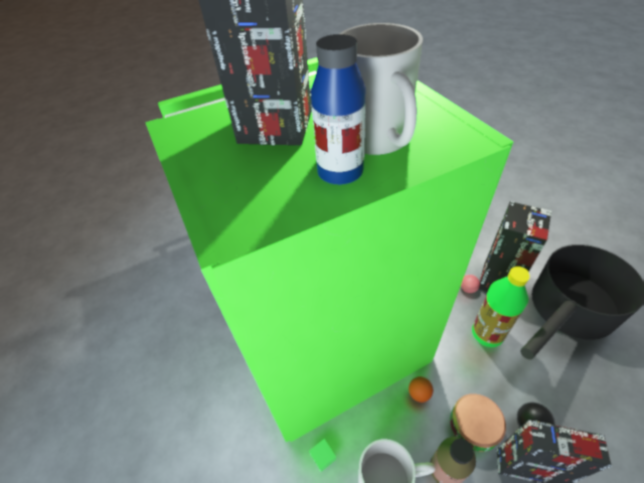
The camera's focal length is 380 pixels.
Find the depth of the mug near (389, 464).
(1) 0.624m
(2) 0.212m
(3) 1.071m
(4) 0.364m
1
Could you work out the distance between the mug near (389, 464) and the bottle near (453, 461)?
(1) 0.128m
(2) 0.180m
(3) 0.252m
1
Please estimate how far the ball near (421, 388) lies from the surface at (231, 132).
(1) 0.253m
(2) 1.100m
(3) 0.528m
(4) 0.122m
3
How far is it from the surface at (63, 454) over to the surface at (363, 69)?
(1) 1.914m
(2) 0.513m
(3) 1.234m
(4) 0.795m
4
